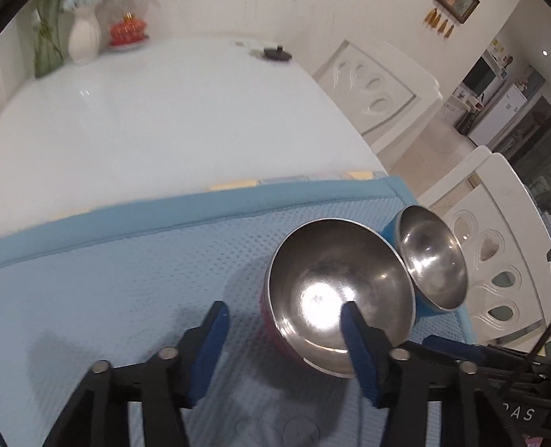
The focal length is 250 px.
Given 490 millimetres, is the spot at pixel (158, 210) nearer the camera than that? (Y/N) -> Y
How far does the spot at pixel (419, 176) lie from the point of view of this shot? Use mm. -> The depth at the spot at pixel (419, 176) is 1901 millimetres.
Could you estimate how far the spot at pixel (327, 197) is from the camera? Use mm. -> Measured from the camera, the spot at pixel (327, 197) is 278 millimetres away.
